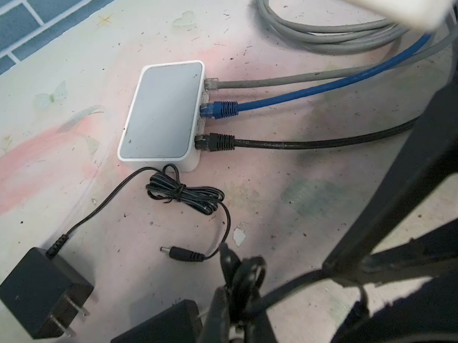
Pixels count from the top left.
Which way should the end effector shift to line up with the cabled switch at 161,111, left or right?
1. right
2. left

2

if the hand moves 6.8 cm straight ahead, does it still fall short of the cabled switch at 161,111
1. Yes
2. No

1

